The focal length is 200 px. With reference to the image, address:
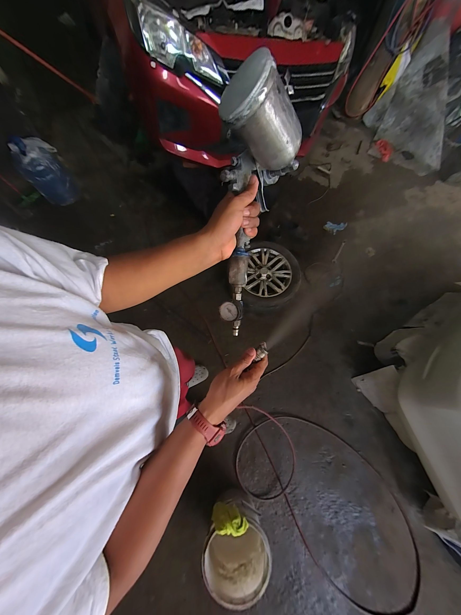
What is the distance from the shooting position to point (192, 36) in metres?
1.007

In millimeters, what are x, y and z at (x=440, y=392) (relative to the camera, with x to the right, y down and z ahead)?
(939, 380, 896)

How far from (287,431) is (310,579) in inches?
27.42

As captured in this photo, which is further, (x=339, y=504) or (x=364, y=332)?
(x=364, y=332)

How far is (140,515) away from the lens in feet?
0.912

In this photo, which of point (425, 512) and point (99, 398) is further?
point (425, 512)

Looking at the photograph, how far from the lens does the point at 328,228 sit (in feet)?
5.959

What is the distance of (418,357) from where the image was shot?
1100 mm

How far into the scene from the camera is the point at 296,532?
1149mm

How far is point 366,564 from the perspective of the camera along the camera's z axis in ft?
3.664

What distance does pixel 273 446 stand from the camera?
127.5 centimetres

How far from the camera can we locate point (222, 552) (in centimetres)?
101.9

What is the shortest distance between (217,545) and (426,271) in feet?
8.025

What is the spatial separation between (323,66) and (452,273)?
1854 millimetres

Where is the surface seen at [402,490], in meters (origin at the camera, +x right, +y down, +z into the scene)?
(1.025, 1.088, 1.192)

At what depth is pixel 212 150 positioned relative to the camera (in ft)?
4.561

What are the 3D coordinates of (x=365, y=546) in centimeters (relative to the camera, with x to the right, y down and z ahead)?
(76.9, 136.4, 114.7)

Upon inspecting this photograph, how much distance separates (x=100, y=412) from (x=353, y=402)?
160.2 cm

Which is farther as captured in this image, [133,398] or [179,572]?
[179,572]

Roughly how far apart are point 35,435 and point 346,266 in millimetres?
2029

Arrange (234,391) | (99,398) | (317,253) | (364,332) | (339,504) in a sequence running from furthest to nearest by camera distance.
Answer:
(317,253) > (364,332) > (339,504) > (234,391) > (99,398)

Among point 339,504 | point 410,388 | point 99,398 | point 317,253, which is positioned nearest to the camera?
point 99,398

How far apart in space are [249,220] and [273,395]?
127.9 cm
